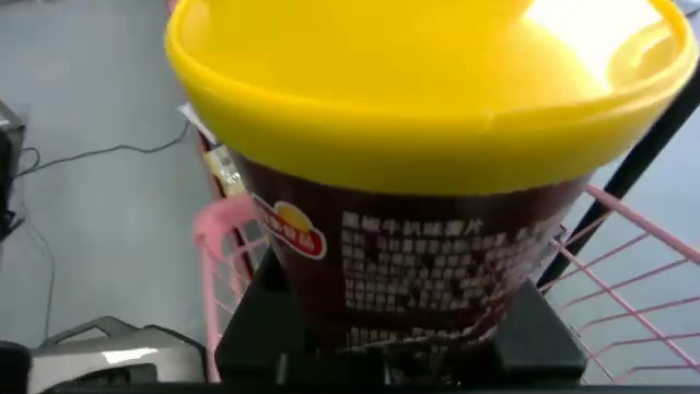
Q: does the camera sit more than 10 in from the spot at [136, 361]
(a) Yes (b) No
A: a
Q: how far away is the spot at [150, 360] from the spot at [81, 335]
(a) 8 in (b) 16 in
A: a
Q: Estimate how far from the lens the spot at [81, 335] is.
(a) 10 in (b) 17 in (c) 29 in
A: c
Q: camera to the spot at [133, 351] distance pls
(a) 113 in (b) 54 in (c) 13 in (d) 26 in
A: d
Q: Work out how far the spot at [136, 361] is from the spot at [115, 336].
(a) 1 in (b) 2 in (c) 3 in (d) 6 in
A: c
